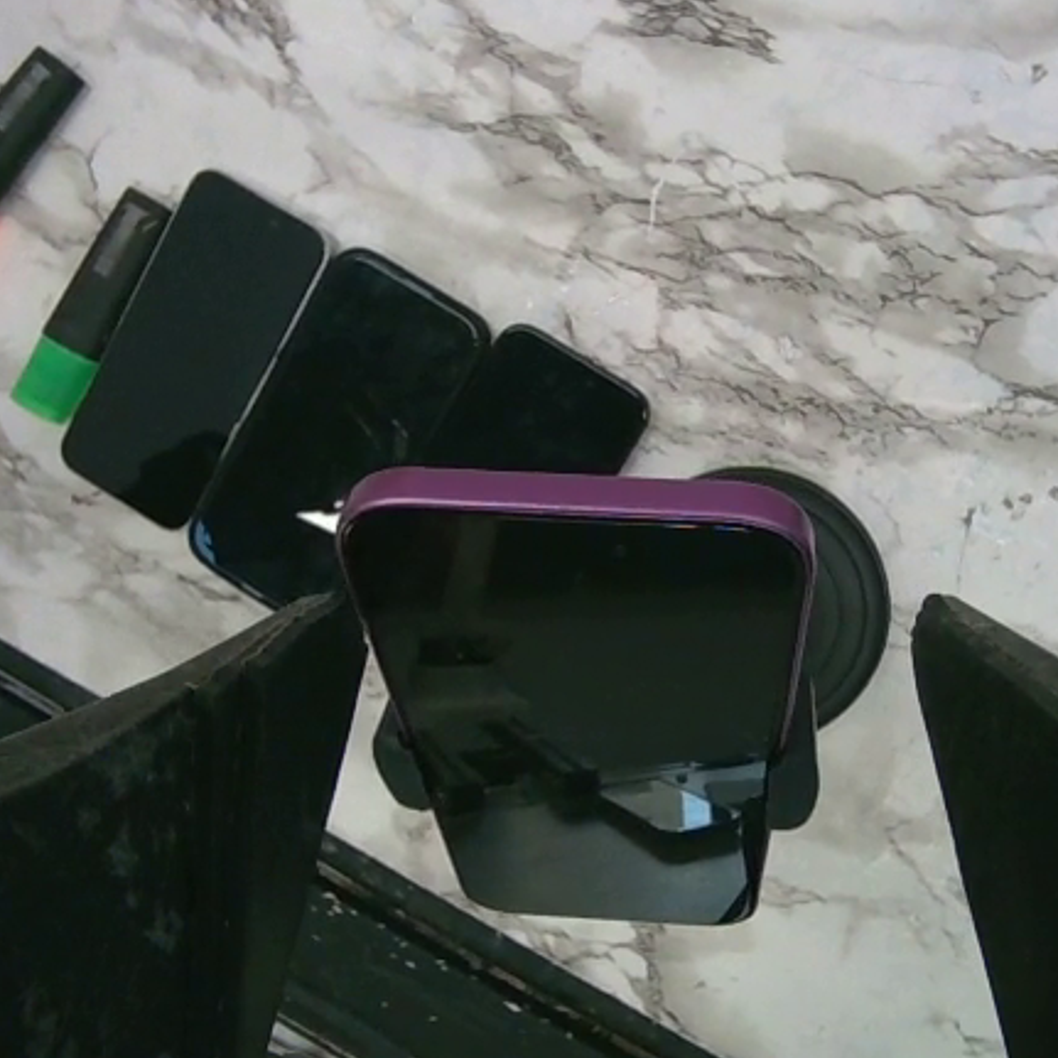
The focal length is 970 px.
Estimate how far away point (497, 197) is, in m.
0.400
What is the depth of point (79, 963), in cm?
7.9
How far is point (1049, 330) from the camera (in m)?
0.380
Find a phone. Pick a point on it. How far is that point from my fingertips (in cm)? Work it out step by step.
Where the fingertips would meet: pixel (630, 619), depth ≈ 14.9 cm
Phone: pixel (231, 271), depth ≈ 40.2 cm
Ahead = object depth - fingertip depth = 40.2 - 14.9 = 25.3 cm
Right of the fingertips ≈ -17.7 cm
Down from the fingertips ≈ -11.3 cm
Distance = sqrt(ahead^2 + right^2 + down^2) = sqrt(25.3^2 + (-17.7)^2 + (-11.3)^2) = 32.9 cm
